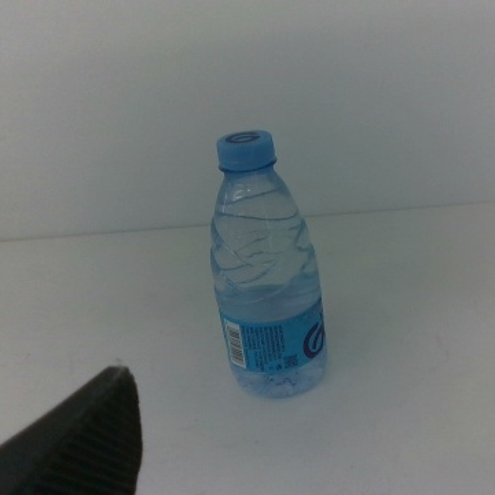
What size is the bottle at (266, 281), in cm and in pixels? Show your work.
True span ≈ 16.1 cm
Edge pixels: (247, 132), (281, 397)
Apparent span = sqrt((281 - 247)^2 + (397 - 132)^2) = 267 px
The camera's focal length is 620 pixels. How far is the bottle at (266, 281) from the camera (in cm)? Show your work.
Depth = focal length * true span / apparent span = 620 * 16.1 / 267 = 37.4 cm
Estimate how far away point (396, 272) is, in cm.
52.4
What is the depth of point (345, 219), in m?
0.638
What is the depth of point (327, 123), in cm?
60.7
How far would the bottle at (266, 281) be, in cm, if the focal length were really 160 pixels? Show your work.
Depth = focal length * true span / apparent span = 160 * 16.1 / 267 = 9.6 cm
